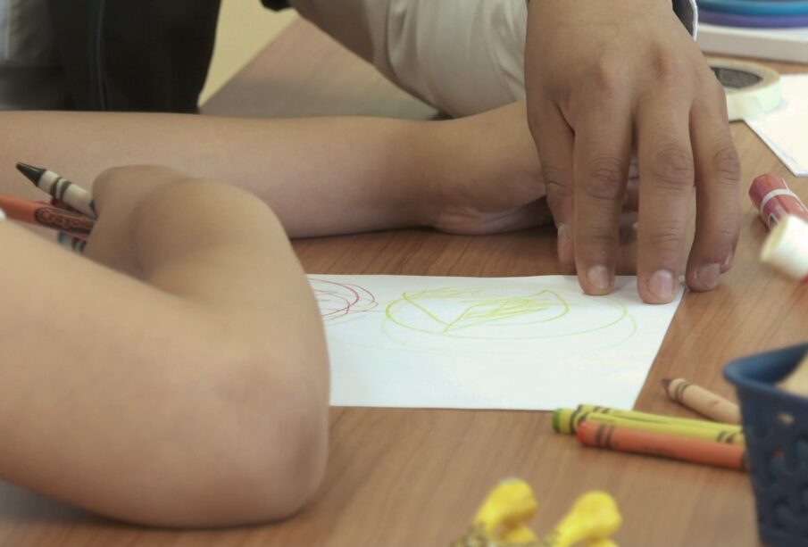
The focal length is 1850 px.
Q1. depth from camera for point (671, 339)
(Unit: m) Leave out the unit.
A1. 0.865

Q2. Tell me which of the white paper sheet located at (486, 342) and the yellow crayon located at (660, 426) sits nearer to the lens.
A2. yellow crayon

Q3. From the camera, how far is the orange crayon located at (662, 445)? (Unit: m) Leave out the unit.
A3. 0.735

Q4. Which lies at the greater depth: point (587, 225) or point (277, 321)?
A4. point (587, 225)

Q5. From this vantage point, how far off is point (654, 284)? (Unit: m) Leave out the unit.
A5. 0.924

